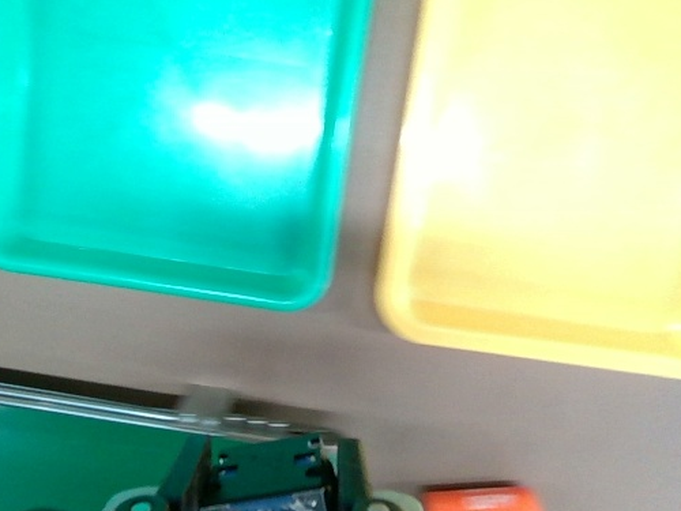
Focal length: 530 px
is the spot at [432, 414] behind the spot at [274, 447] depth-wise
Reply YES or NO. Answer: YES.
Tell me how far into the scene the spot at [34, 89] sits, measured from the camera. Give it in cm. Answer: It's about 36.0 centimetres away.
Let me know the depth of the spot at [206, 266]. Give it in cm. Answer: Looks like 38.2 centimetres.
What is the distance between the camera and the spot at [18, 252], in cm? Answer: It's about 36.1 centimetres away.
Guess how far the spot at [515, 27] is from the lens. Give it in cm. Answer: Somewhere near 36.9 centimetres.
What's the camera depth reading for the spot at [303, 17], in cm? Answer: It's about 36.2 centimetres away.
